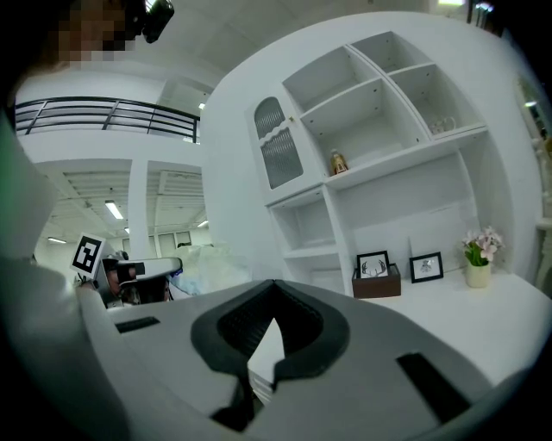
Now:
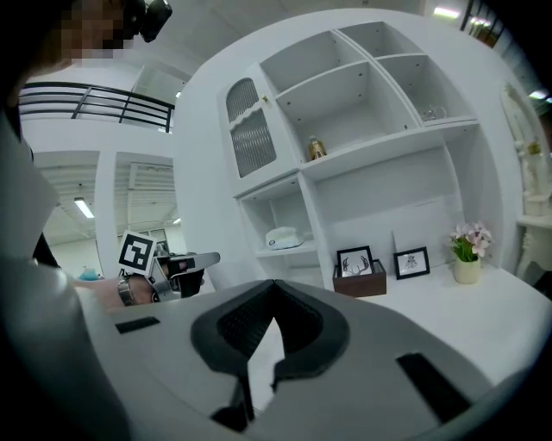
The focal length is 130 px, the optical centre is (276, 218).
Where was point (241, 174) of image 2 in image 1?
[271, 186]
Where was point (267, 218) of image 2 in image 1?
[293, 224]
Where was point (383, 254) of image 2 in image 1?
[400, 259]
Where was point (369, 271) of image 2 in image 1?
[385, 274]
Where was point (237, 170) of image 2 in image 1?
[268, 182]
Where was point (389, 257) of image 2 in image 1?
[405, 261]
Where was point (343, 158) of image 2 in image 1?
[361, 172]
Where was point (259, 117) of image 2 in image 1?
[286, 135]
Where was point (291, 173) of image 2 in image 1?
[316, 186]
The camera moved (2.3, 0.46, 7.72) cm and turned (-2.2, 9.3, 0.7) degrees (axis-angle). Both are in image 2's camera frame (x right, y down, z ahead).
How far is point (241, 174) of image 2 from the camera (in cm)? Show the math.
In image 1: (271, 186)
Lens distortion: small
Without the rotation = (271, 186) rotated by (2.2, -9.3, -0.7) degrees = (249, 180)
Parallax in x = 249 - 241 = 8 px, too small to triangulate
Depth by eye: about 49.7 cm
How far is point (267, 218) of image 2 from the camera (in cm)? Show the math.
In image 1: (293, 224)
Lens distortion: small
Without the rotation = (293, 224) rotated by (2.2, -9.3, -0.7) degrees = (272, 219)
Parallax in x = 272 - 267 = 5 px, too small to triangulate
Depth by eye: about 66.1 cm
